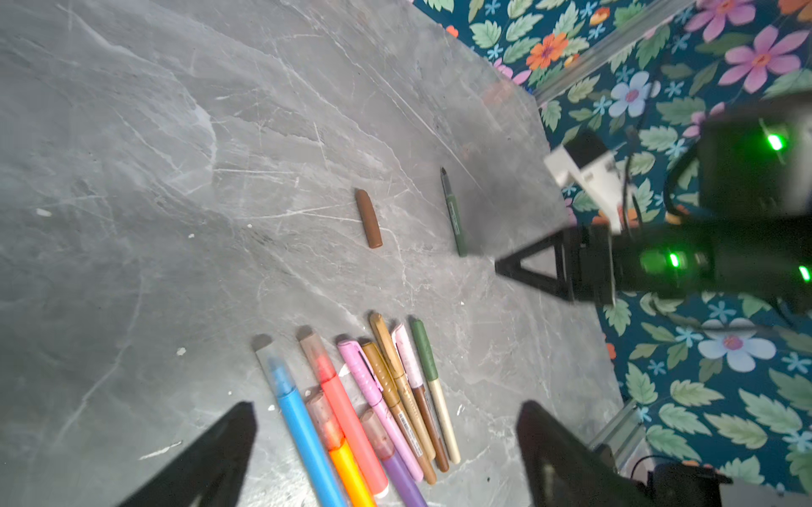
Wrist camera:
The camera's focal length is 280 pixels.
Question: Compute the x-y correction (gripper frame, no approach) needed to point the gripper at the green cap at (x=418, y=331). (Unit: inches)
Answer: right by 1.3; down by 4.3

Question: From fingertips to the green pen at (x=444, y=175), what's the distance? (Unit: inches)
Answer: 14.0

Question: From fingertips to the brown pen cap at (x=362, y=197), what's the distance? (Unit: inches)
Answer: 9.0

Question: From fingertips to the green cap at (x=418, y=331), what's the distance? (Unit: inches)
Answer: 8.1

